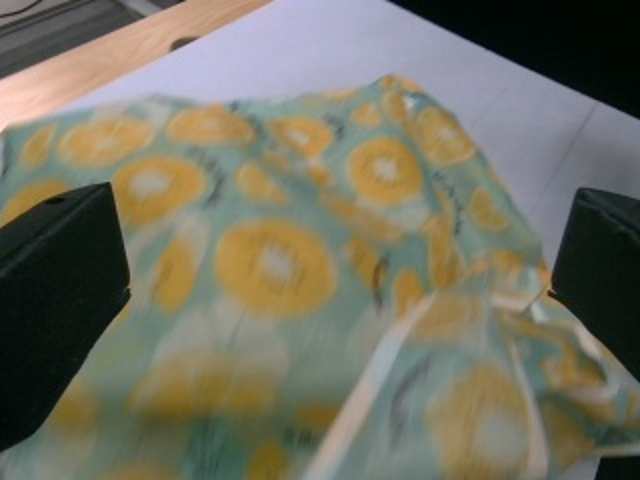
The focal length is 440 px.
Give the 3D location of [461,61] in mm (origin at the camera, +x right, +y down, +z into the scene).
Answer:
(173, -219, 533)

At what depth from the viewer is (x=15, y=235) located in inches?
2.60

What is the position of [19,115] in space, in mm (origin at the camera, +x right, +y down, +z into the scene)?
(-285, -119, 402)

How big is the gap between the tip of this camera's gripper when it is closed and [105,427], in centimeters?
15.4

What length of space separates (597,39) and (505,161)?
1.096ft

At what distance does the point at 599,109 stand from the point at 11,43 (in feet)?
5.629

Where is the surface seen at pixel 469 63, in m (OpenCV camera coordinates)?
(0.183, -0.217, 0.534)

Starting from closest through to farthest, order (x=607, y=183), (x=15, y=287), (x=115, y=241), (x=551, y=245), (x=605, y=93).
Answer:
(x=15, y=287)
(x=115, y=241)
(x=551, y=245)
(x=607, y=183)
(x=605, y=93)

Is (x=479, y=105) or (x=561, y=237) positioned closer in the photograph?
(x=561, y=237)

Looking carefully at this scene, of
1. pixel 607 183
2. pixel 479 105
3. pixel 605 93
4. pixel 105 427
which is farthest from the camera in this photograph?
pixel 605 93

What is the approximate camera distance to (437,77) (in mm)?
502

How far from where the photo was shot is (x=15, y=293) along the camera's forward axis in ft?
0.195

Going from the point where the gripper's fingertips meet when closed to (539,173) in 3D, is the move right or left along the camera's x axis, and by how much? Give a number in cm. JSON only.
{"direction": "right", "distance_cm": 21.3}

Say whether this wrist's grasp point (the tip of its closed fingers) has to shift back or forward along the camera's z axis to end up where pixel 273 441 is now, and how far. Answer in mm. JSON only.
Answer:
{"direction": "forward", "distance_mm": 95}

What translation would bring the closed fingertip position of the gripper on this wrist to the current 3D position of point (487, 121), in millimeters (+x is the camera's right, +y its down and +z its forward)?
(177, -123, 360)

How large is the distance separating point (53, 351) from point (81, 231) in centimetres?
2.0

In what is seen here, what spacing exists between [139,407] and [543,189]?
1.278ft

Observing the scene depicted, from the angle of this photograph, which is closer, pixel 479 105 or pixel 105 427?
pixel 105 427

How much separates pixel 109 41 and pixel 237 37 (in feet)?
0.495

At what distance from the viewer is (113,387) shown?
0.637 feet

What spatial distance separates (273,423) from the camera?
20.2cm

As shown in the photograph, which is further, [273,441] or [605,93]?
[605,93]

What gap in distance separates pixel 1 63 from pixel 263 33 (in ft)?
4.363

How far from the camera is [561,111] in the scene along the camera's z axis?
502 millimetres

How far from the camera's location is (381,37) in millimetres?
537

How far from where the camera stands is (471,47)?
0.557m

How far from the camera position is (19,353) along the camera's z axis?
0.061 metres
